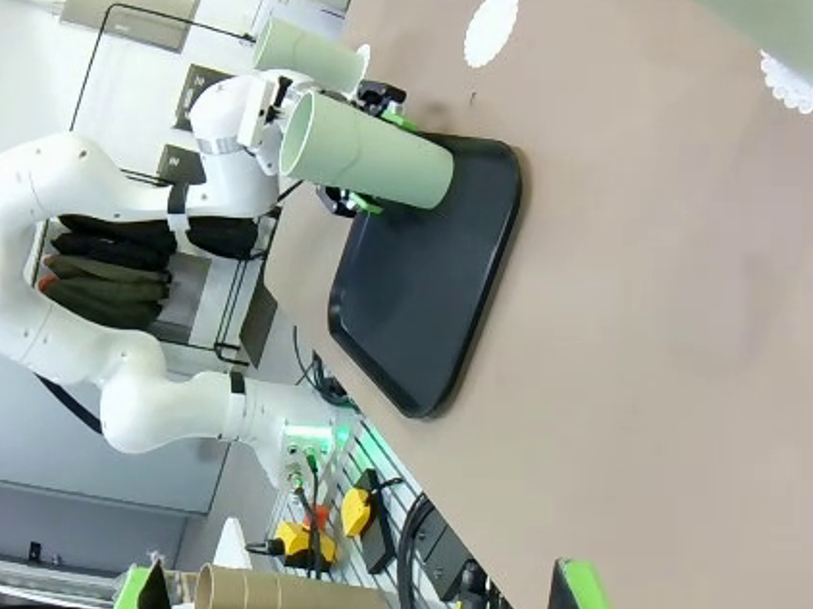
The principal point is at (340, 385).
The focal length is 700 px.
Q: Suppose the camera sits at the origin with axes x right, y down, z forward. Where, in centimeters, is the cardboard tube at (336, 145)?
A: (-0.3, -22.4, 60.8)
